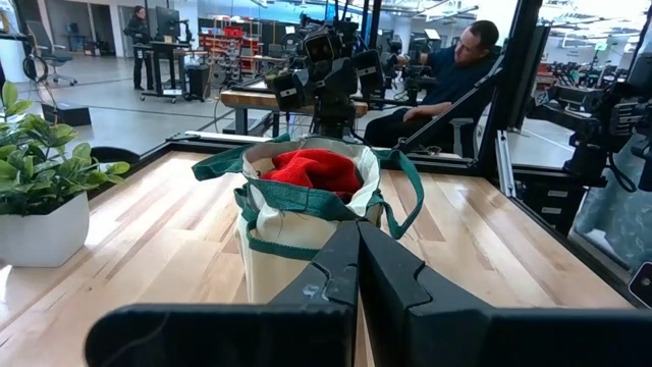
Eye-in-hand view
the spot at pixel <627, 287> range from camera: 0.397 m
range to the spot at pixel <488, 247>: 0.477 m
the spot at pixel <412, 267> range from camera: 0.072 m
